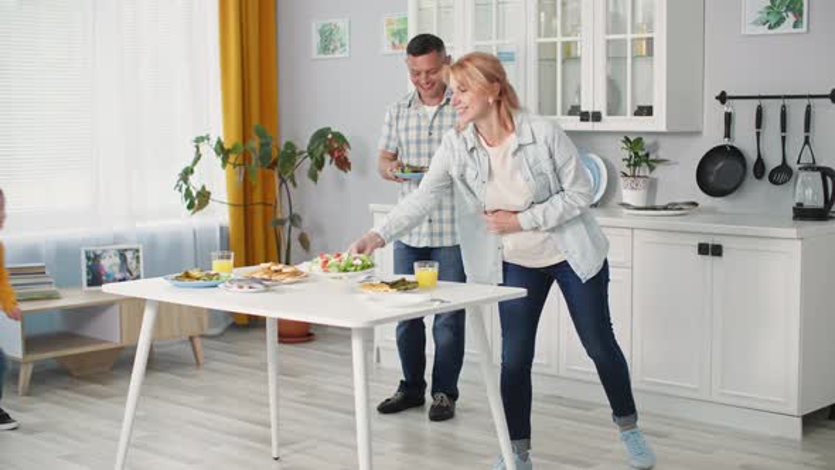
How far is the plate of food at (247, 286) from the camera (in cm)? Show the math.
Opposite edges: (219, 285), (268, 287)
True size ≈ 14.5 cm
Size in pixels = sqrt((268 - 219)^2 + (287 - 285)^2) = 49 px
Focal length ≈ 1170 px
Depth = focal length * true size / size in pixels = 1170 * 14.5 / 49 = 346.2 cm
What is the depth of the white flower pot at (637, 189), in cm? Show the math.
Opposite edges: (621, 186), (653, 186)
True size ≈ 13.9 cm
Size in pixels = 653 - 621 = 32 px
Depth = focal length * true size / size in pixels = 1170 * 13.9 / 32 = 508.2 cm
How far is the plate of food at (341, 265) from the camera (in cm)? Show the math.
Opposite edges: (299, 265), (374, 269)
True size ≈ 22.8 cm
Size in pixels = sqrt((374 - 299)^2 + (269 - 265)^2) = 75 px
Depth = focal length * true size / size in pixels = 1170 * 22.8 / 75 = 355.7 cm
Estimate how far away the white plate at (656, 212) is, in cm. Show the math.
Opposite edges: (623, 212), (689, 212)
True size ≈ 26.0 cm
Size in pixels = 689 - 623 = 66 px
Depth = focal length * true size / size in pixels = 1170 * 26.0 / 66 = 460.9 cm
